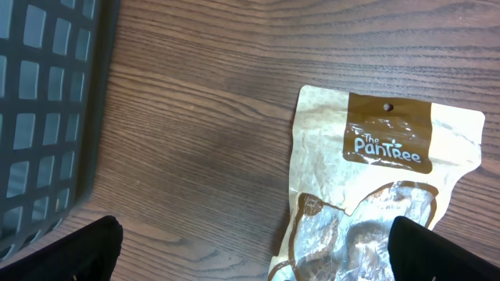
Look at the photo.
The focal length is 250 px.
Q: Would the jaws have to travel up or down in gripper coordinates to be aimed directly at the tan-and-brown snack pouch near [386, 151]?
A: It's down in the gripper's frame.
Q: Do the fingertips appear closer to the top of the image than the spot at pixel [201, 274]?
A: Yes.
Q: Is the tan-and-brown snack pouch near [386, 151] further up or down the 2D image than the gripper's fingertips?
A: The tan-and-brown snack pouch near [386, 151] is further up in the 2D image.
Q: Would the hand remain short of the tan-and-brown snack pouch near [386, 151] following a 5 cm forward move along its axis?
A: Yes
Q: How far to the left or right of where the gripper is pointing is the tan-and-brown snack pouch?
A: Best guess: 11.2 cm to the right.
